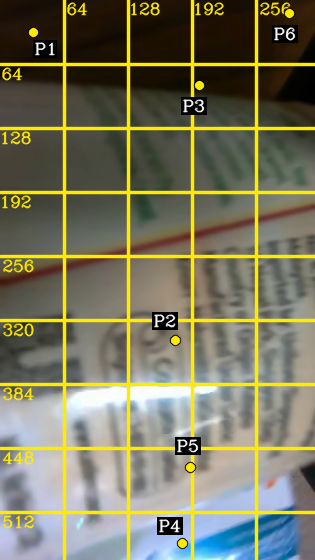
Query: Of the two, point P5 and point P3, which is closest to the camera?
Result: point P5
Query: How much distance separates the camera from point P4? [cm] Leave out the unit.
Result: 7.3
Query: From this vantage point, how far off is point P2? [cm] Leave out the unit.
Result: 4.7
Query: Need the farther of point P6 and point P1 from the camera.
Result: point P6
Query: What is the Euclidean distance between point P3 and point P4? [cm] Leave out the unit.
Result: 13.1
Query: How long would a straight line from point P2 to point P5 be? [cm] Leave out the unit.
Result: 2.6
